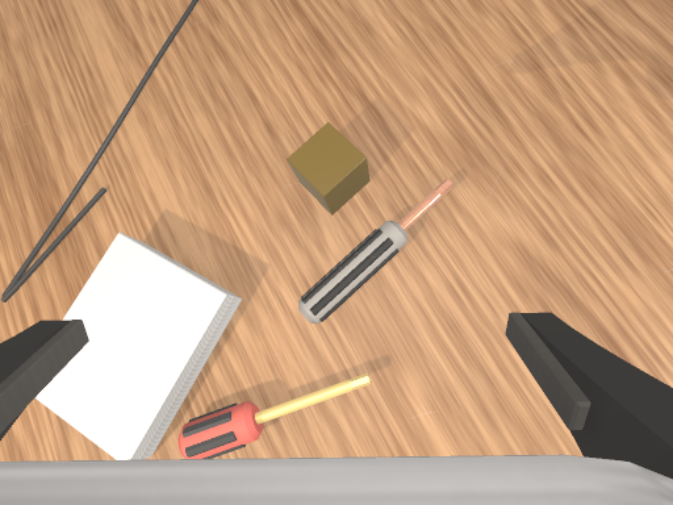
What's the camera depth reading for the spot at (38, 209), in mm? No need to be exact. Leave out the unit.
273

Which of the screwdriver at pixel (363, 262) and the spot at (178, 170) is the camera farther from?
spot at (178, 170)

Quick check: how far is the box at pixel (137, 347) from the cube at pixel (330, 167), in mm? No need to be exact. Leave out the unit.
145

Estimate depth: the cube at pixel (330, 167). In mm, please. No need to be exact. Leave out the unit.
214

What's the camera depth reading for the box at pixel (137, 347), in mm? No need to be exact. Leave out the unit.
213

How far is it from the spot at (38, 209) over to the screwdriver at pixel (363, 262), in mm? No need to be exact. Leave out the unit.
234

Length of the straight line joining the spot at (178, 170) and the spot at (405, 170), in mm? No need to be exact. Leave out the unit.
152

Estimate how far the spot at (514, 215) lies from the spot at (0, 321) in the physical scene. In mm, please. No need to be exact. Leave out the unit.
333

